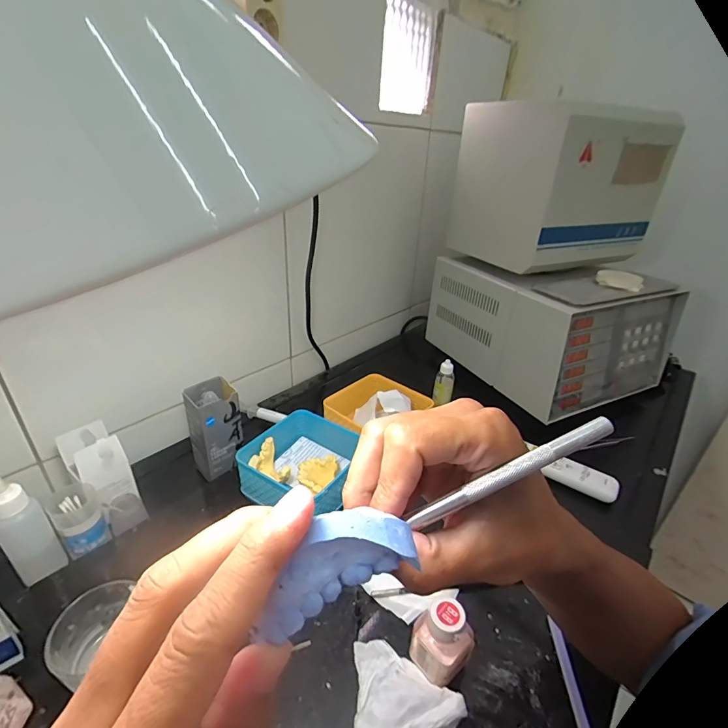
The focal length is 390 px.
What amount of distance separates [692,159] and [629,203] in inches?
8.19

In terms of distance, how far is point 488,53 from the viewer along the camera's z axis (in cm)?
85.6

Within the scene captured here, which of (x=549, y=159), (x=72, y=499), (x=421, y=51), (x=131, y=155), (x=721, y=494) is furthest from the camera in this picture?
(x=721, y=494)

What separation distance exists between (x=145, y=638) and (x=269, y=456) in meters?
0.427

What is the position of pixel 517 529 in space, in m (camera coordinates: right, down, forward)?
(0.066, 0.071, 0.170)

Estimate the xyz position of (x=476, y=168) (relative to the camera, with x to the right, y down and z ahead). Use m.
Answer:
(0.211, -0.366, 0.739)

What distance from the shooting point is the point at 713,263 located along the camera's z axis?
915mm

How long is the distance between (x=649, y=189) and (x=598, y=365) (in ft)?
0.968

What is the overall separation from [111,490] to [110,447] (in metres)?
0.059

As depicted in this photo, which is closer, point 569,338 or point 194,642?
point 194,642

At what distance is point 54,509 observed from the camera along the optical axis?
1.400ft

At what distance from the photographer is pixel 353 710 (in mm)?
324

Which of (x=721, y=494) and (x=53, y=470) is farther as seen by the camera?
(x=721, y=494)

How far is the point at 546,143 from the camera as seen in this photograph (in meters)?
0.581

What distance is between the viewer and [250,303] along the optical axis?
28.28 inches

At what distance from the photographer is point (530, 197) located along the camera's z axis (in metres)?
0.679

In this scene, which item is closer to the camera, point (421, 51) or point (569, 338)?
point (569, 338)

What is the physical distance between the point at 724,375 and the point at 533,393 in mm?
585

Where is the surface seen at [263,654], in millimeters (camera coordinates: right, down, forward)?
(-29, 85, 116)

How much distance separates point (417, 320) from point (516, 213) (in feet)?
1.099

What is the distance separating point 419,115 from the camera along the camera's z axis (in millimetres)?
824

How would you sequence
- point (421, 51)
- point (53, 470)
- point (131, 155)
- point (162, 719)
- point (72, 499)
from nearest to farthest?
point (162, 719) < point (131, 155) < point (72, 499) < point (53, 470) < point (421, 51)

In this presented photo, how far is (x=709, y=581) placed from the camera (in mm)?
1106
